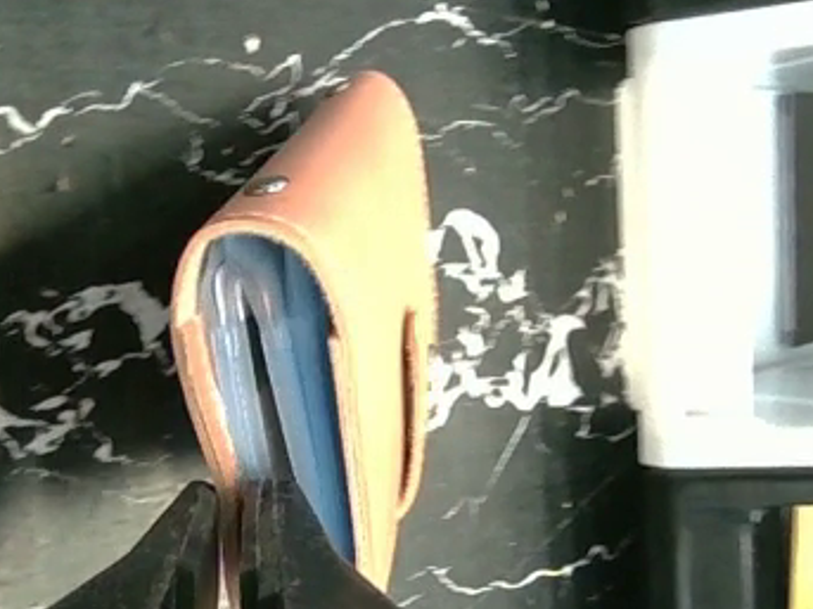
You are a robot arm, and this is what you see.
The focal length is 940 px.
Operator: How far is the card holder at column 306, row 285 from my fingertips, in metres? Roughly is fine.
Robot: 0.04 metres
